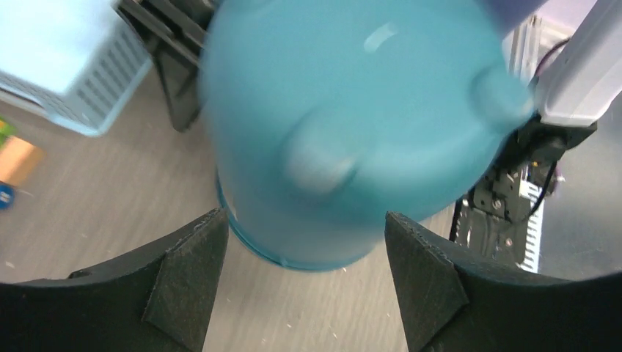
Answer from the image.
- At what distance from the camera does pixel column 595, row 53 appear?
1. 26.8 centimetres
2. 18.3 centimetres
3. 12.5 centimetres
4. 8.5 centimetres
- 1.
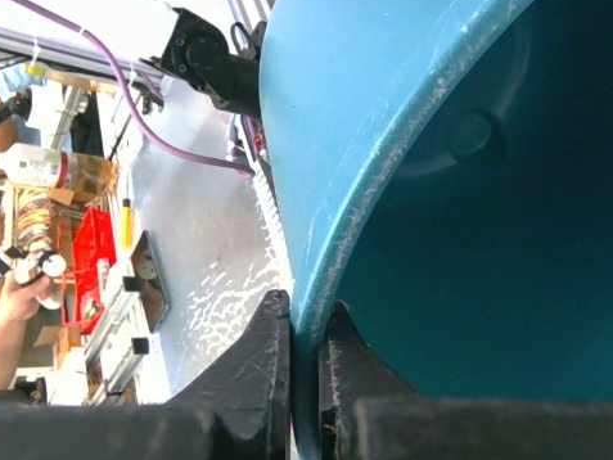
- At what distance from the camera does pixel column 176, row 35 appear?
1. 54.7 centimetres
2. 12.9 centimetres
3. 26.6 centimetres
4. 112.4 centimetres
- 1.
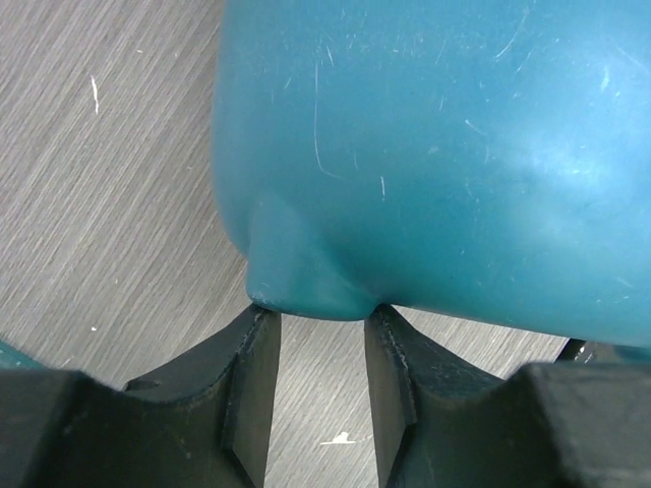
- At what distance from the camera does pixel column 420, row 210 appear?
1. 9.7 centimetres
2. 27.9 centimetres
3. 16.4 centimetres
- 1.
